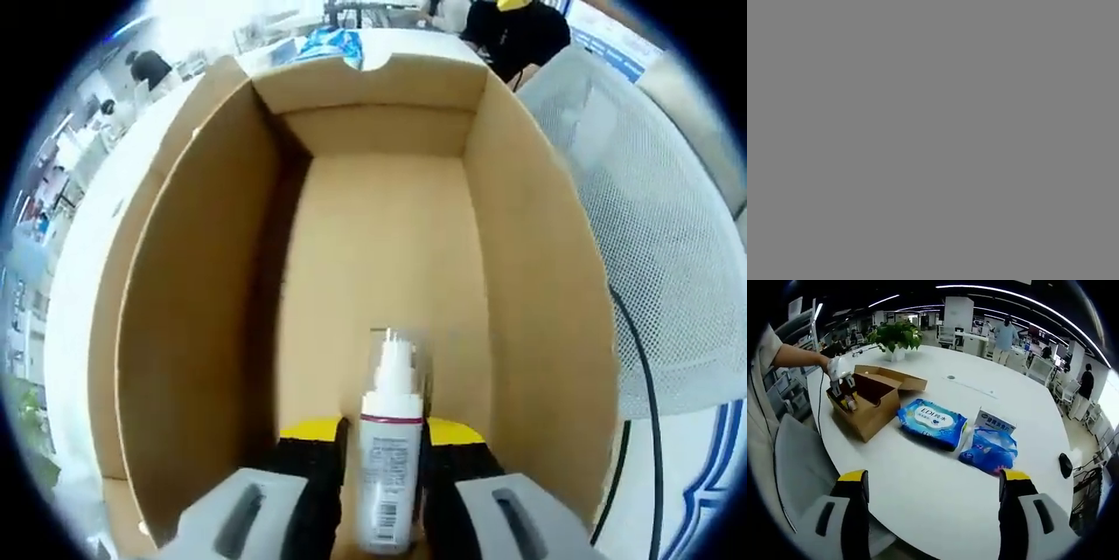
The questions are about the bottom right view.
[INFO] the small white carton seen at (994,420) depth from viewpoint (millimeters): 307
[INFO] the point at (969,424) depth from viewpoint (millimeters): 364
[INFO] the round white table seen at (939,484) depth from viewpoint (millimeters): 236
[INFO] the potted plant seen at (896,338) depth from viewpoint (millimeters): 623
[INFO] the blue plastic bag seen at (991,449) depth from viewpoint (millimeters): 236
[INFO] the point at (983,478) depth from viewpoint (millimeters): 243
